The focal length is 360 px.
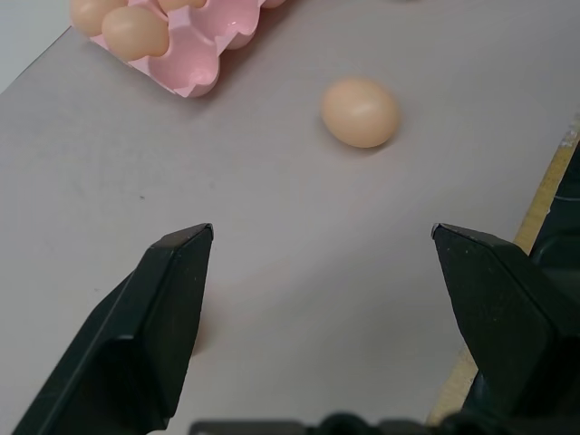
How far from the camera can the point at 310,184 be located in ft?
0.719

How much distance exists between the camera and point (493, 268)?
0.075m

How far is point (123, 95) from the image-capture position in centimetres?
27.1

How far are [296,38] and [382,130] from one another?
11.5 cm

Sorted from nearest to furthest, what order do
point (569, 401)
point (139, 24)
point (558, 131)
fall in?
point (569, 401) → point (558, 131) → point (139, 24)

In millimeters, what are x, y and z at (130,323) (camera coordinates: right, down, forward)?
(-27, 18, 61)

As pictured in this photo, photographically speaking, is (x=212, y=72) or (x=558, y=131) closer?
(x=558, y=131)

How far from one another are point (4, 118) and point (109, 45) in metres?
0.121

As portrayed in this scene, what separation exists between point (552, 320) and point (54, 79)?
358mm

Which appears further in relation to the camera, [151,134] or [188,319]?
[151,134]

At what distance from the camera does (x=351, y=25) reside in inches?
10.15

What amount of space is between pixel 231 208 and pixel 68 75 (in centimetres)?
19.5

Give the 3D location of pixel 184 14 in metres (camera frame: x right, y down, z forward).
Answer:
(-0.072, -0.141, 0.241)

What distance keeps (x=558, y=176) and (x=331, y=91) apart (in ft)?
0.454

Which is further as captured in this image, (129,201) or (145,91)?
(145,91)

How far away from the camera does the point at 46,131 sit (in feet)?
0.895

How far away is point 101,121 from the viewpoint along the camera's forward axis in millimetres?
266

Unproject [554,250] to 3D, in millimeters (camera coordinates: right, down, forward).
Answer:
(139, 16, 184)

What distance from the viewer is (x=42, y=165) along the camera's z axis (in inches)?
10.33

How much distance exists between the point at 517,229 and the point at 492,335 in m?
0.144

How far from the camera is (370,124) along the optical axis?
196mm

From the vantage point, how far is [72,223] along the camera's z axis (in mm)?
241

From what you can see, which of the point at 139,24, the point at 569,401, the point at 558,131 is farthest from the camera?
the point at 139,24
